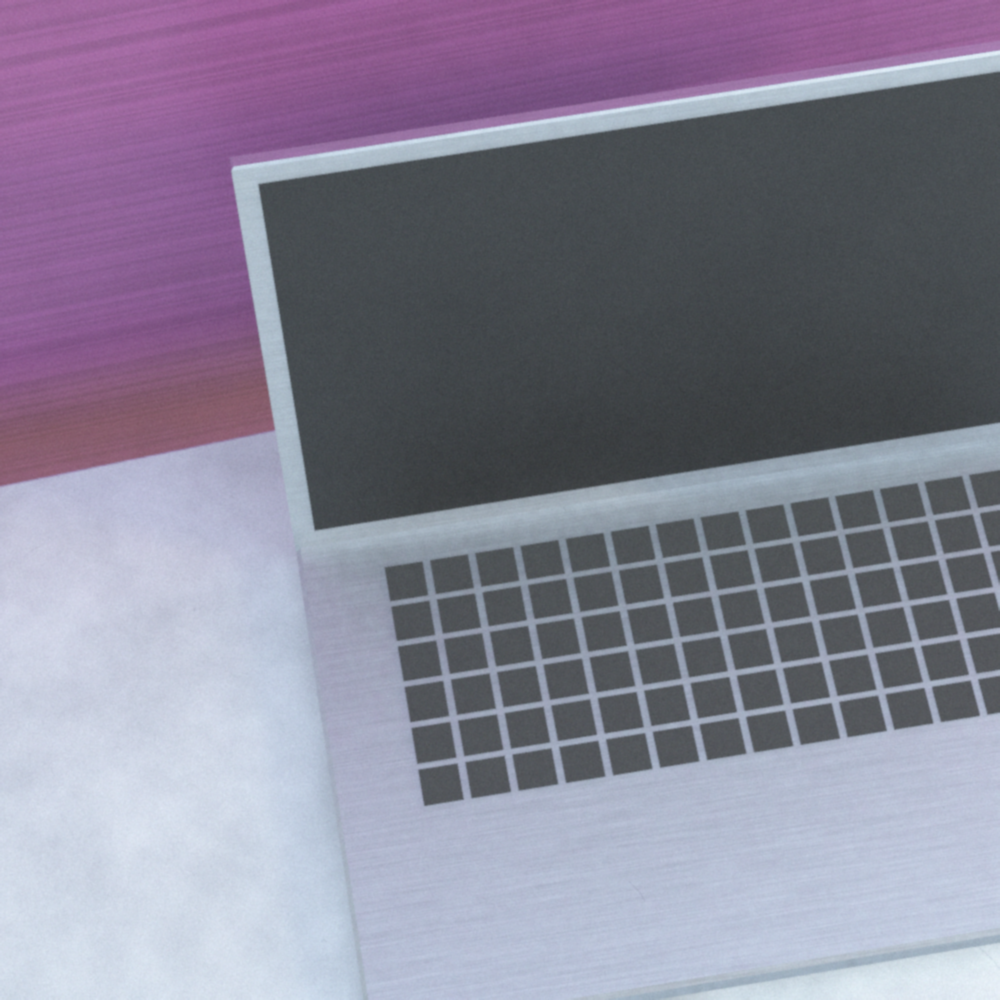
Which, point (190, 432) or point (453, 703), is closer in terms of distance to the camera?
point (453, 703)

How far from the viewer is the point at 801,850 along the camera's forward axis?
1.289m

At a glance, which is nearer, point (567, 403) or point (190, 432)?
point (567, 403)

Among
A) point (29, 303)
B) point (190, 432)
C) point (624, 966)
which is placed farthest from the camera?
point (190, 432)

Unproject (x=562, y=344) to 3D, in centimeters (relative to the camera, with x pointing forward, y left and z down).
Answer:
(131.1, -2.5, -6.2)

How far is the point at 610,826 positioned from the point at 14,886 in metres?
0.238

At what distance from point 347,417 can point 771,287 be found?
17.7cm

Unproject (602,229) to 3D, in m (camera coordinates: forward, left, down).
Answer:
(1.272, -0.040, -0.105)

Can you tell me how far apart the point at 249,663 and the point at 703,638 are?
18.7 centimetres

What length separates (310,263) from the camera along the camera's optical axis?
4.143 feet

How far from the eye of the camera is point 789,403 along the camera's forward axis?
1353 mm

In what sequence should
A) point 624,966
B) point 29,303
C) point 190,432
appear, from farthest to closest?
point 190,432 → point 29,303 → point 624,966

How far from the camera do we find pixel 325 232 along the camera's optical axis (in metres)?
1.253

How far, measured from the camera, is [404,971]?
1.268 m

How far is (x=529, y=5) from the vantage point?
4.176ft

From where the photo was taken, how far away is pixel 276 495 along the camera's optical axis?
139.8 cm

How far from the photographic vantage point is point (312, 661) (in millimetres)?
1343

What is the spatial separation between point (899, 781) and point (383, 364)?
0.263m

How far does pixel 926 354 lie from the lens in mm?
1345

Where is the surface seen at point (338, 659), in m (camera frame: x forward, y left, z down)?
(1.341, 0.066, 0.065)

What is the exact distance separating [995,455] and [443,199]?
0.280 metres

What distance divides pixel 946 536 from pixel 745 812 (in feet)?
0.499
